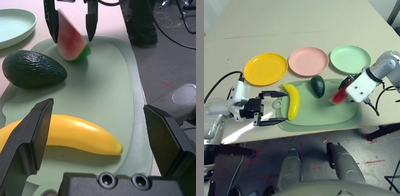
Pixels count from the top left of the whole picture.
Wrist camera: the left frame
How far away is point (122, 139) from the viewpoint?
0.617 feet

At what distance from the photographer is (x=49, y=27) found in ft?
0.916

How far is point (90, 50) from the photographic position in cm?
29.1

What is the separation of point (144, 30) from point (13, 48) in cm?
145.6

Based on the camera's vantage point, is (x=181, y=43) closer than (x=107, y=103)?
No

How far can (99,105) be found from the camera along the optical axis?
224mm

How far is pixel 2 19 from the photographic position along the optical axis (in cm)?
40.3

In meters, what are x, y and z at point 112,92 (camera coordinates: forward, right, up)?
(0.238, 0.020, 0.007)

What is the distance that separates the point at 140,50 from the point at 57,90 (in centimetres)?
150.8

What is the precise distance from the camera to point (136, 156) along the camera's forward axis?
17.5cm

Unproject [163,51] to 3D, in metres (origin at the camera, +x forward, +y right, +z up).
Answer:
(1.573, 0.616, 0.442)

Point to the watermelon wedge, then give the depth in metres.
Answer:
(72, 39), 0.278 metres

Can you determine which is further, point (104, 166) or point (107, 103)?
point (107, 103)

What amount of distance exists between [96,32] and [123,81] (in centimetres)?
17.4

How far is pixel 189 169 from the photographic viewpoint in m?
0.081

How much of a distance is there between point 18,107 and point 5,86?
5.5cm

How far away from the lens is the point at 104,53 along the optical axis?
0.308m

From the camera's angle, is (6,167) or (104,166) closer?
(6,167)
